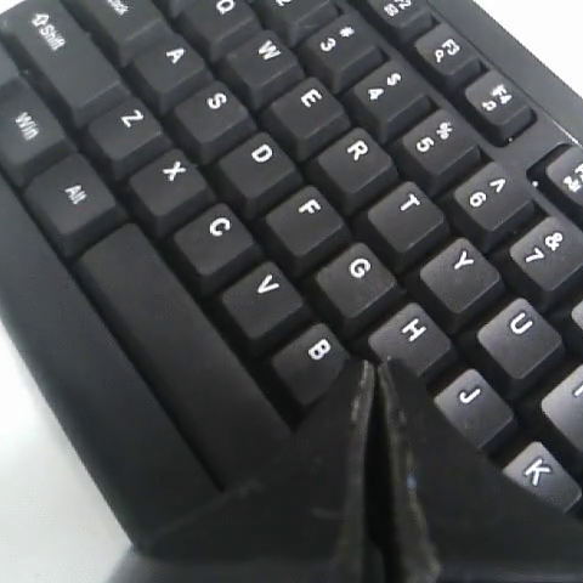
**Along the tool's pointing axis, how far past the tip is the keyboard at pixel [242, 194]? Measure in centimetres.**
3.9 centimetres in the pointing direction.

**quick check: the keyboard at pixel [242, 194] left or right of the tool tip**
Left.

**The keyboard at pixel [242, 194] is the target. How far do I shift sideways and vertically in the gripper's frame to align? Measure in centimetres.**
Move 3.1 centimetres to the left and 4.0 centimetres up.

